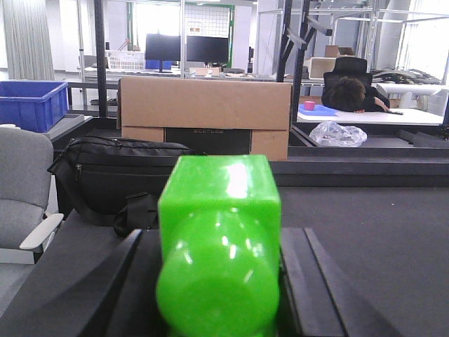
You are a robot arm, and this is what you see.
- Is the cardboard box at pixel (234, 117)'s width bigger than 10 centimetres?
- yep
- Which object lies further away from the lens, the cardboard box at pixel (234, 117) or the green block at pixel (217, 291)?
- the cardboard box
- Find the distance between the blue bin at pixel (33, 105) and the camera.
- 130.9 centimetres
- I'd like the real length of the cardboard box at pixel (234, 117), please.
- 44.6 centimetres
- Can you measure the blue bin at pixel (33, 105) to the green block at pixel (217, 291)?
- 142.6 centimetres
